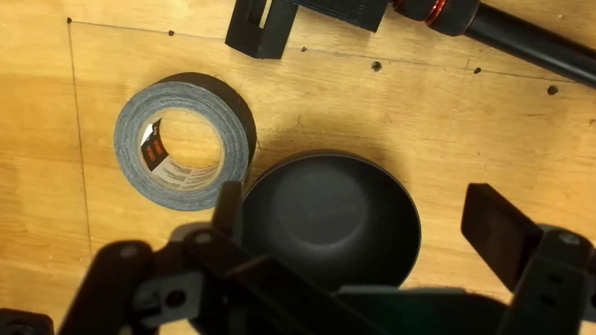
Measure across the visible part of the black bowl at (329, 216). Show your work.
Physical size ≈ 16.4 cm
Opposite edges: (256, 181), (416, 258)
Size in the image = √((416 - 256)² + (258 - 181)²) = 178 px
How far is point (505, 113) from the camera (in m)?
0.388
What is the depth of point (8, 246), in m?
0.507
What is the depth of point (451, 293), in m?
0.096
